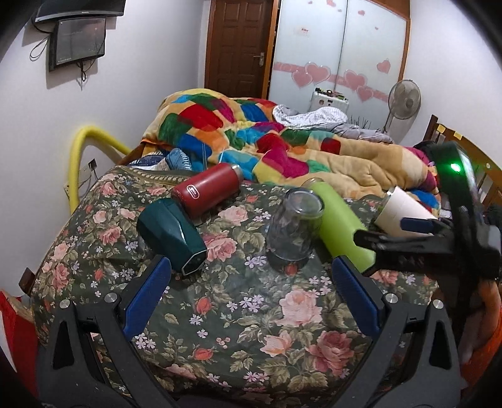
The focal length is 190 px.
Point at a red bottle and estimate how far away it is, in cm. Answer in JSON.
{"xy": [204, 190], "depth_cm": 28.9}
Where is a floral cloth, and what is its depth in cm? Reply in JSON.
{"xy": [243, 329], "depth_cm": 18.8}
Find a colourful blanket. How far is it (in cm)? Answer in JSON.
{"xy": [196, 120], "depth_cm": 64.9}
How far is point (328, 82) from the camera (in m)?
1.667
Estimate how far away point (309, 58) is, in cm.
154.2
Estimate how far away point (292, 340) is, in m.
0.179
